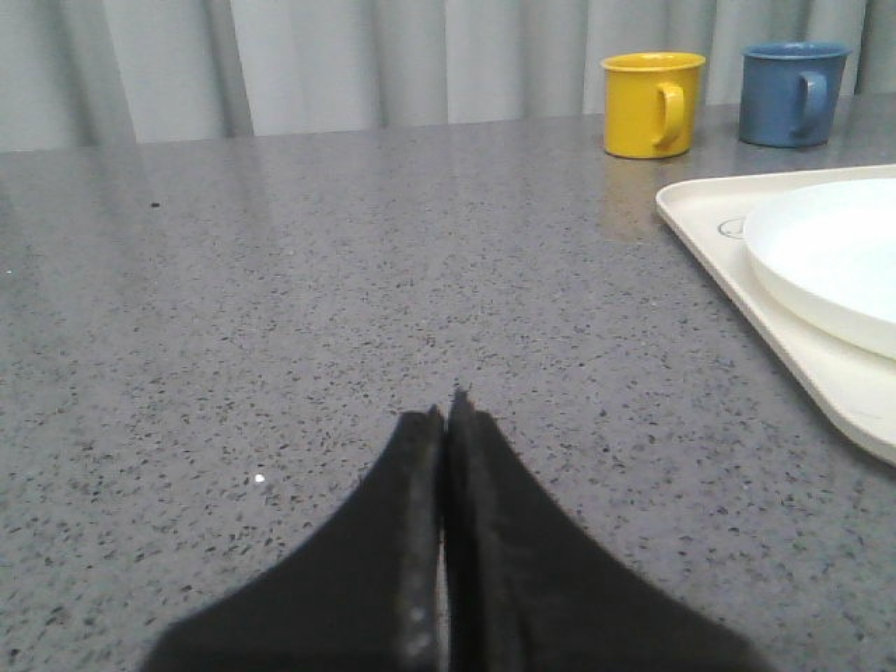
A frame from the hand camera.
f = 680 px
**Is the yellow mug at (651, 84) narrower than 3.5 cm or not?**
no

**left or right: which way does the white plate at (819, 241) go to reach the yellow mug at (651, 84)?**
left

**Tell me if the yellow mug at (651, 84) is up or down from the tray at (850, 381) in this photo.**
up

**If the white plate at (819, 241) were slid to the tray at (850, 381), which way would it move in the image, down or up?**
down

